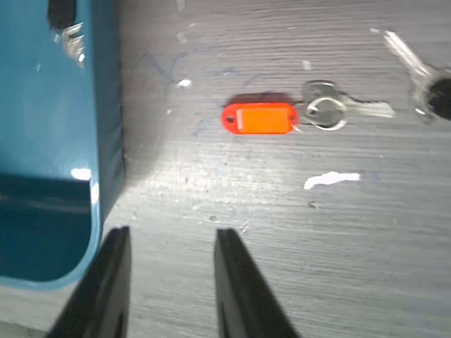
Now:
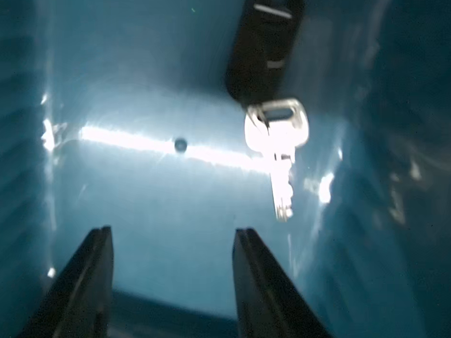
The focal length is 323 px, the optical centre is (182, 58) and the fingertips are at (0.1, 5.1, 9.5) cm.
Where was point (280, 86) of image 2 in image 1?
[76, 16]
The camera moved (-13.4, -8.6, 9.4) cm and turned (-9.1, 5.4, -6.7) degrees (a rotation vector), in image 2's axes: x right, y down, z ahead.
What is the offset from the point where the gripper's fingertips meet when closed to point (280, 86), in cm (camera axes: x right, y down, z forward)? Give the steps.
Match in image 1: (76, 16)
Lens distortion: small
Corrected for the turn = (76, 16) rotated by (9.1, -5.4, 6.7) degrees = (46, -55)
Shift in x = 46 - 280 = -234 px
Pixels from centre = 46 - 182 = -136 px
Depth = (focal length × move right - pixels from centre × move ahead) / shift = (323 × (-13.4) - (-136) × 9.4) / (-234) = (-4328.2 - (-1278.4)) / (-234) = -3049.8 / (-234) = 13.0 cm
Right of the camera = (x - centre x) × depth / focal length = (280 - 182) × 13.0 / 323 = 3.9 cm
Down from the camera = (y - centre y) × depth / focal length = (86 - 58) × 13.0 / 323 = 1.1 cm
Offset = (right, down, depth) - fingertips = (3.9, 1.1, 13.0) - (0.1, 5.1, 9.5) = (3.8, -4.0, 3.5) cm
Is that point where the fingertips would close? no
